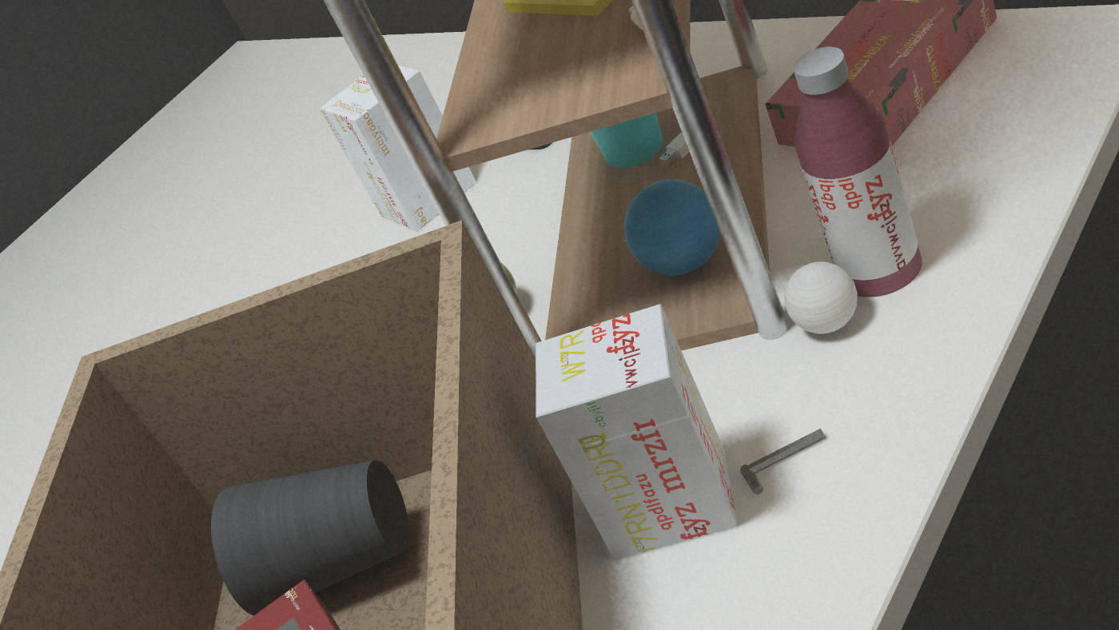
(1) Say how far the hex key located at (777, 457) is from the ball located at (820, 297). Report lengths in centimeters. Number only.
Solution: 10.7
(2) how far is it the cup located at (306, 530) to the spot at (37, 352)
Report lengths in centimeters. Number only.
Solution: 56.0
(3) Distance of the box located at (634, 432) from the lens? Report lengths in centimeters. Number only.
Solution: 69.3
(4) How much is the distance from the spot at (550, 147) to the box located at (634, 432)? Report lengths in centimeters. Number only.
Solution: 49.6
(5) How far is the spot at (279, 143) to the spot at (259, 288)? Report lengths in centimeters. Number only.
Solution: 26.2
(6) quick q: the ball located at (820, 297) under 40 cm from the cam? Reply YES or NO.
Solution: NO
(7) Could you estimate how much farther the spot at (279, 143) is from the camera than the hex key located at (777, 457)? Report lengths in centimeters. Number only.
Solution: 59.3
